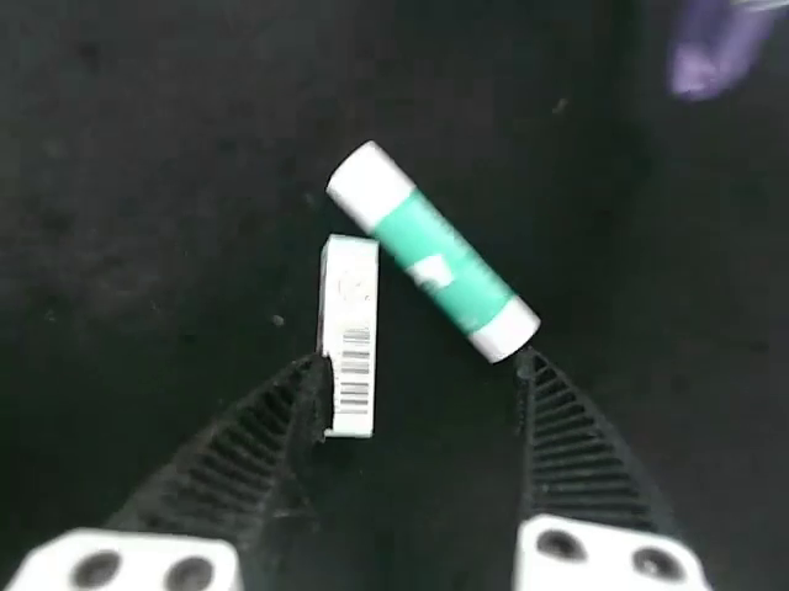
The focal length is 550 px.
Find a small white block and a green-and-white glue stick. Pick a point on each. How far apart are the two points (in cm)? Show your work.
Small white block: pixel (348, 334), depth ≈ 16.2 cm
Green-and-white glue stick: pixel (432, 253), depth ≈ 17.5 cm
Difference across the image ≈ 3.5 cm
Depth difference = 17.5 - 16.2 = 1.3 cm
Distance = sqrt(difference across the image^2 + depth difference^2) = sqrt(3.5^2 + 1.3^2) = 3.7 cm
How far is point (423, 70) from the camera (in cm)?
20.1
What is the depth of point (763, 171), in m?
0.225
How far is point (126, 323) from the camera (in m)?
0.164
